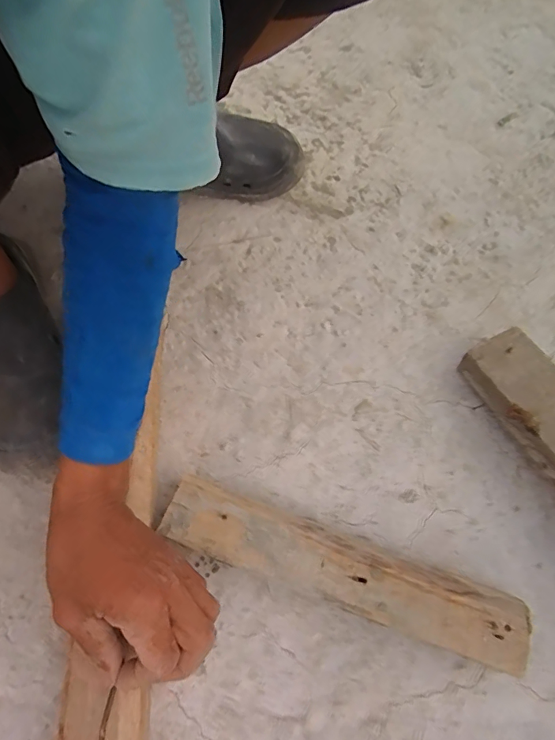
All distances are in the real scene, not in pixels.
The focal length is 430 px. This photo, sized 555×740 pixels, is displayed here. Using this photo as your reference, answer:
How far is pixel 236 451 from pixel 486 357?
0.847 feet

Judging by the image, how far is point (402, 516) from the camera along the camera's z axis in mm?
397

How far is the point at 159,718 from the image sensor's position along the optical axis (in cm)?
33.4

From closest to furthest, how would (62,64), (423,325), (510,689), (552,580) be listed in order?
(62,64) → (510,689) → (552,580) → (423,325)

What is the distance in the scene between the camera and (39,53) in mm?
203

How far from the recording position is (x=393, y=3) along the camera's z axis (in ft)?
2.272

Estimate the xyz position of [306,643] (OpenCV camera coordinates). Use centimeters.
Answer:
(2.4, 22.7, 35.8)

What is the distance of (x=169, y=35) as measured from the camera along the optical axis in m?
0.217

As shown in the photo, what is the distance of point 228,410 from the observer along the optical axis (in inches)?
17.06

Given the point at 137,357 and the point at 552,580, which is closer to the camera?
the point at 137,357

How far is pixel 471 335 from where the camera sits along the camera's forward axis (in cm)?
46.9

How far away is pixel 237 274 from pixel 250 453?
205mm

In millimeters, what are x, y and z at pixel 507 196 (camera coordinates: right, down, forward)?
(291, -219, 542)

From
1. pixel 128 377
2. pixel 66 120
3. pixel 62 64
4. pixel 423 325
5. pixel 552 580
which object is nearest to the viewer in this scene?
pixel 62 64

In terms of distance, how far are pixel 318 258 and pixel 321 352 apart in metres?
0.123

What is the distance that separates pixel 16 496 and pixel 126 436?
16.9 cm

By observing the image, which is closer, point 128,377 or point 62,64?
point 62,64

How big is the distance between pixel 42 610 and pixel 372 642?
10.90 inches

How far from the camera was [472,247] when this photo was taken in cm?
51.3

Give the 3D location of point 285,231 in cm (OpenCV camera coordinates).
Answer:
(1.0, -16.7, 51.7)

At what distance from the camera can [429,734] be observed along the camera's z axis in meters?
0.332

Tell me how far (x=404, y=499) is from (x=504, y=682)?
0.511 feet

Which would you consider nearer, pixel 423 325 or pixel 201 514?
pixel 201 514
